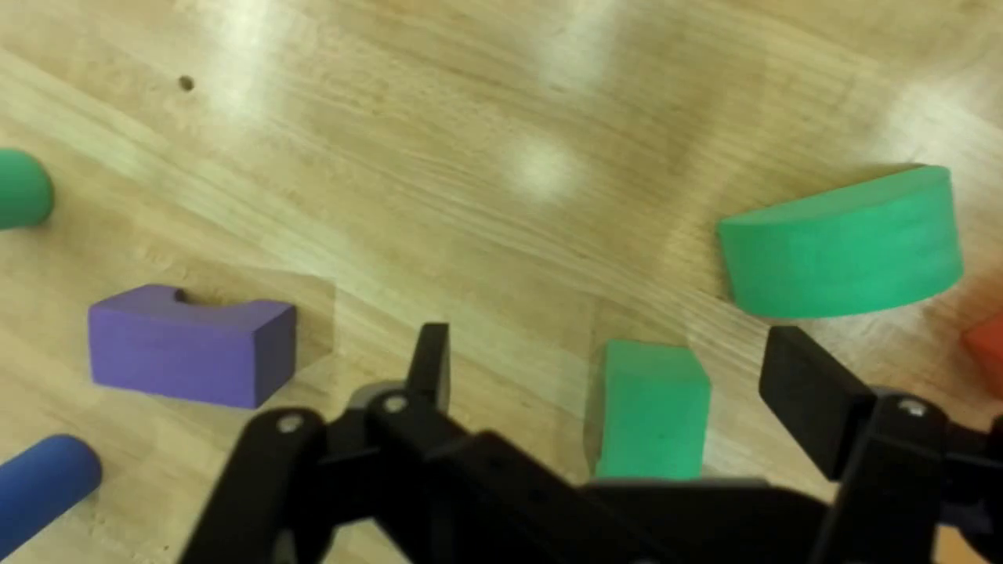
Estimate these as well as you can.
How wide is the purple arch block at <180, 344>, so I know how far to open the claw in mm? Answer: 40 mm
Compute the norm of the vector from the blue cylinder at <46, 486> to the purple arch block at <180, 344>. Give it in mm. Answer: 125 mm
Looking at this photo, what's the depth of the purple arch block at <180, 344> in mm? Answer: 237 mm
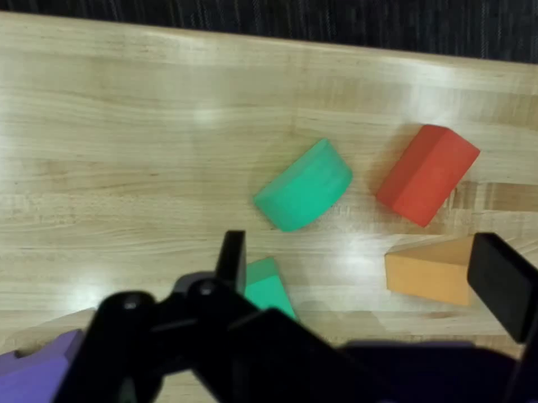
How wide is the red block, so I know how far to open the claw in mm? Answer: 51 mm
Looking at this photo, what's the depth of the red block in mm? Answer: 323 mm
